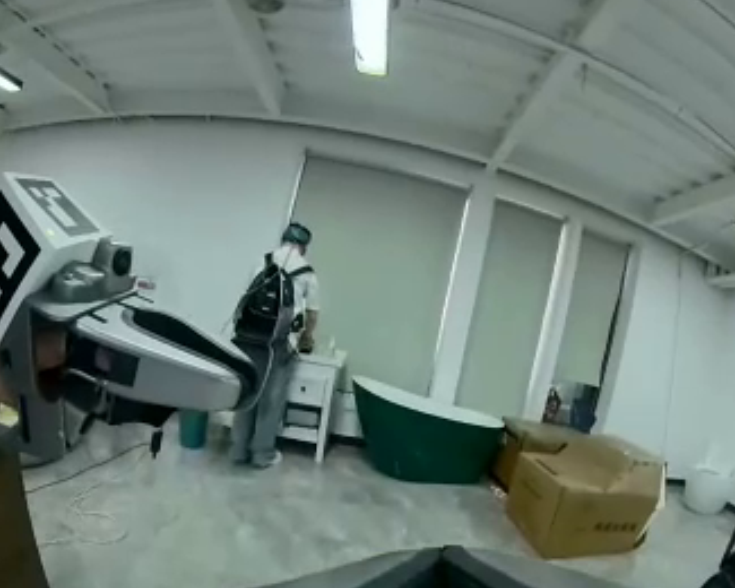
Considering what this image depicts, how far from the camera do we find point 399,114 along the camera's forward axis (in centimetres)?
305.5

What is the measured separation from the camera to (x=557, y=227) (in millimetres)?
3319

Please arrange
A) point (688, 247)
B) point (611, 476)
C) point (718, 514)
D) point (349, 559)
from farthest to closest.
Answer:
1. point (688, 247)
2. point (718, 514)
3. point (611, 476)
4. point (349, 559)

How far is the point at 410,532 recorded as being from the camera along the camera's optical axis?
1656 millimetres

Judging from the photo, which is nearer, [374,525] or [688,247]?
[374,525]

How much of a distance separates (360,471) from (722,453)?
400.1cm

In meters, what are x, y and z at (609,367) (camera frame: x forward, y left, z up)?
(3.116, -2.644, -0.712)

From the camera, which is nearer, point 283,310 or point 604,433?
point 283,310

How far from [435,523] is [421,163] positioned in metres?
3.08

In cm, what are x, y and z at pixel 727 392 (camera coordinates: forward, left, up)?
(257.4, -420.6, -92.8)

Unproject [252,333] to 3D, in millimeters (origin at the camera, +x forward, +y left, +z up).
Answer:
(2170, 728, -230)

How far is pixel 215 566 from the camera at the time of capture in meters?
1.19

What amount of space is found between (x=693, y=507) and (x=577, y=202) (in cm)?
350.5

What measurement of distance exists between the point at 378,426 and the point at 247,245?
6.637 feet

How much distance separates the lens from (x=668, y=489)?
2527mm

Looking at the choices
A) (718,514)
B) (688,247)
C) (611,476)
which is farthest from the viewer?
(688,247)

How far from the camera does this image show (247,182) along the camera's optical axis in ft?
10.88

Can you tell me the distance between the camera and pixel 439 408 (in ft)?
9.10

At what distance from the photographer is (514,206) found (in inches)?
131.50

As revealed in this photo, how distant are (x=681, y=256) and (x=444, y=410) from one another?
3416 millimetres

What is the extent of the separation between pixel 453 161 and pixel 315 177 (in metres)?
1.32

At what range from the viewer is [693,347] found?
2.93m

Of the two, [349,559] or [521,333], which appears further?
[521,333]
